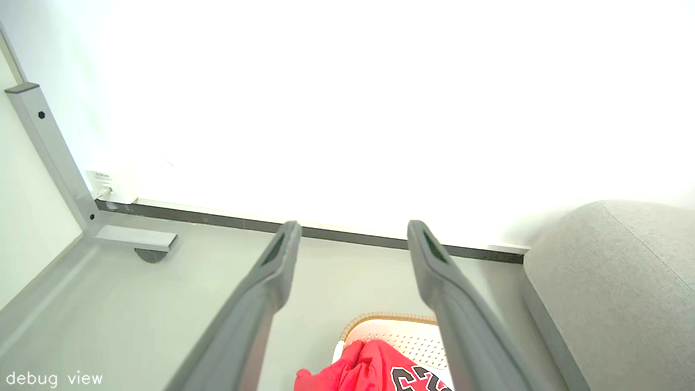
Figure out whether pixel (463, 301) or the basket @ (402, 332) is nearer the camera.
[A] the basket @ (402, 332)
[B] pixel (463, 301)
B
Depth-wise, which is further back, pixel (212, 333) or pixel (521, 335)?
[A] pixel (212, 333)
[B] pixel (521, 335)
B
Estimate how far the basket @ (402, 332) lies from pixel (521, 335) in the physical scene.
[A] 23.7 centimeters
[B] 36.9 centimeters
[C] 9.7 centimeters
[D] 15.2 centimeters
B
